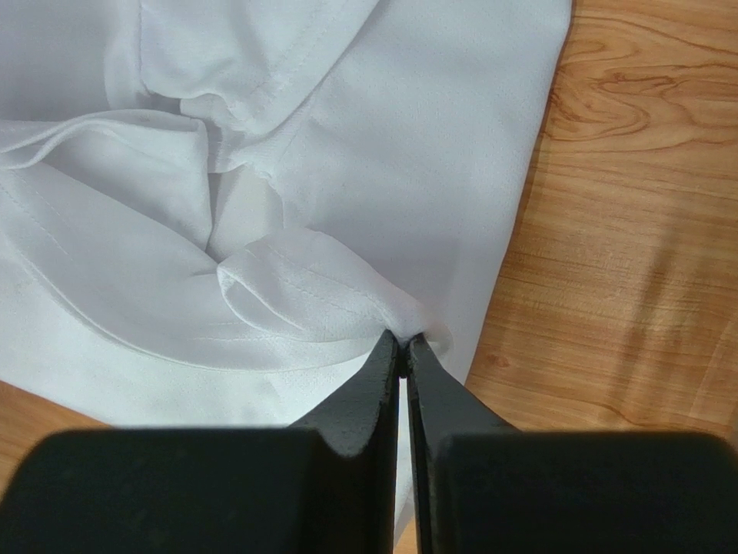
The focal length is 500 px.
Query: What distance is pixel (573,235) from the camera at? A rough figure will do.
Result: Close to 7 in.
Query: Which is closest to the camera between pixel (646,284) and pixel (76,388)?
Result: Pixel (646,284), it seems.
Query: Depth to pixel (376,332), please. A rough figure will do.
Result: It's roughly 6 in from the lens.
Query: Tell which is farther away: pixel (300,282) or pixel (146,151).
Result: That would be pixel (146,151).
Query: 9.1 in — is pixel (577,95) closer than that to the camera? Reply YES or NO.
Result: YES
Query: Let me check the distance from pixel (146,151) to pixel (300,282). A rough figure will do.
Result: Around 4 in.
